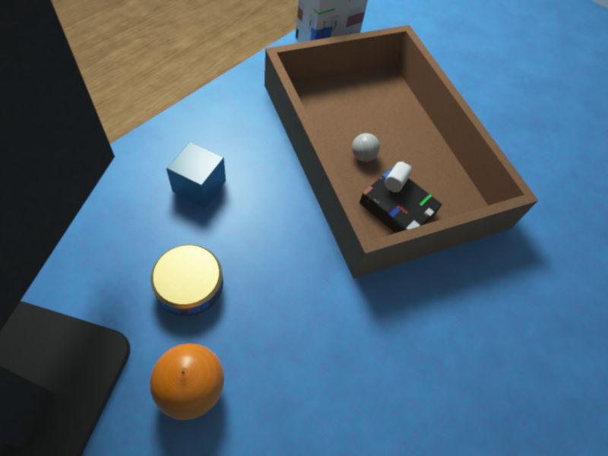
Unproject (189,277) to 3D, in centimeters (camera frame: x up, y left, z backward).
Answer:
(-5.9, 13.8, -54.2)

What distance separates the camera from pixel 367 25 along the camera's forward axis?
0.88 metres

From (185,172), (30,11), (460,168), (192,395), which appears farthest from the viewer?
(460,168)

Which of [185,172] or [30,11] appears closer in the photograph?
[30,11]

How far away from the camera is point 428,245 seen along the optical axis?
594 mm

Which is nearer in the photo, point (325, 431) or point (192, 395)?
point (192, 395)

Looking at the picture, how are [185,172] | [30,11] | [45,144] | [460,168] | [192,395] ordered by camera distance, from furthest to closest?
[460,168] > [185,172] > [192,395] > [45,144] > [30,11]

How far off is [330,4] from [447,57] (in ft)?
0.86

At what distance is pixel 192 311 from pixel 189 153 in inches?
8.51

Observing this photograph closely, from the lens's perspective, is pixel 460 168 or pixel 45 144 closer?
pixel 45 144

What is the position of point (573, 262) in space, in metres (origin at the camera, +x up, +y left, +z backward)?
(-0.050, -0.388, -0.648)

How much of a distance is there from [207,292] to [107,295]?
0.13 metres

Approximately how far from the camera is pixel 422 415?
0.52 meters

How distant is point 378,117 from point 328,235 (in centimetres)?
24.8

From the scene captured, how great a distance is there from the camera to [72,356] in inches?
19.92

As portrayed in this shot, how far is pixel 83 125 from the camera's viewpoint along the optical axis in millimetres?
445

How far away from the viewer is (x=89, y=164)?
0.47 metres

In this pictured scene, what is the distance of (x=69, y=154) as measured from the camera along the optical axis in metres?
0.44

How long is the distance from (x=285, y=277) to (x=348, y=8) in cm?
48.4

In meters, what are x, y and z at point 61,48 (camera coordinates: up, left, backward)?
(0.153, 0.207, -0.384)

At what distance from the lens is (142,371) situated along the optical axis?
0.52m

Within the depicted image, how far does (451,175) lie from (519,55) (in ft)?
1.20

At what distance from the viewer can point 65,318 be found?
0.53 meters
